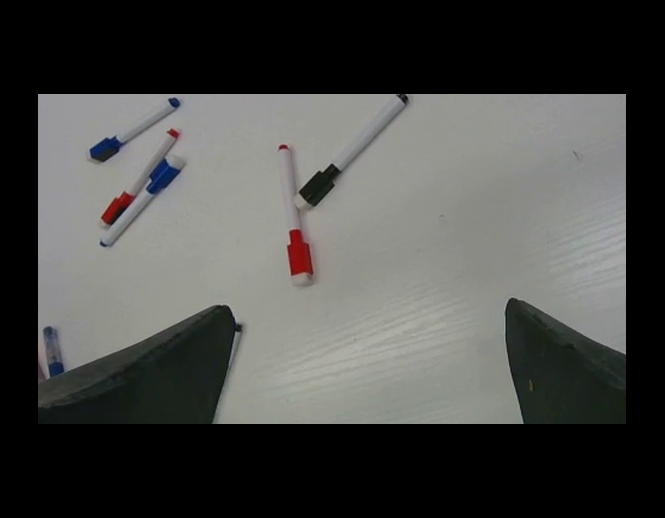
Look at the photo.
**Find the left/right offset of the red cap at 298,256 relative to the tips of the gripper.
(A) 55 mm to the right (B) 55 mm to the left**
(B) 55 mm to the left

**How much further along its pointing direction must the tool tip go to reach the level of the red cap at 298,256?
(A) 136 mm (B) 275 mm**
(A) 136 mm

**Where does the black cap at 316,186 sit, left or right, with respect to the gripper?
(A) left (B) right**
(A) left

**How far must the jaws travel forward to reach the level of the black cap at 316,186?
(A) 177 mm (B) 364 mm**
(A) 177 mm

